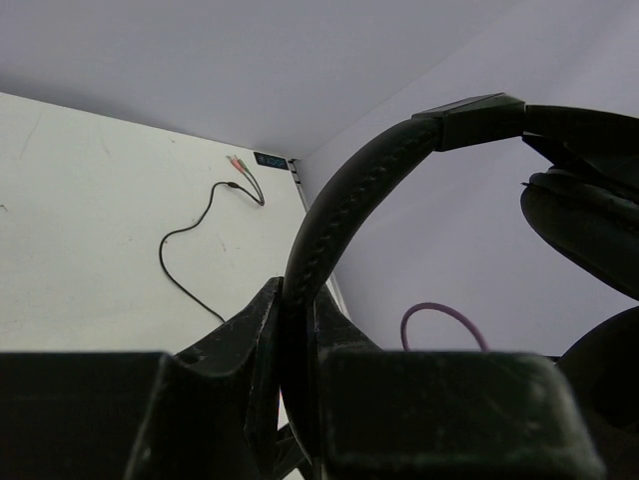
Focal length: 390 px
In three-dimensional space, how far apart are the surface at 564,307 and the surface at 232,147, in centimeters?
Around 71.0 cm.
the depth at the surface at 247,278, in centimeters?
The depth is 70.6 cm.
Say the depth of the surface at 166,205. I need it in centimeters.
Somewhere near 63.7 cm.
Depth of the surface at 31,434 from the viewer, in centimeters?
Around 3.0 cm.
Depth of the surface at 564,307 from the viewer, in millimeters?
It's roughly 698 mm from the lens.
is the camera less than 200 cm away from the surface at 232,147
Yep.
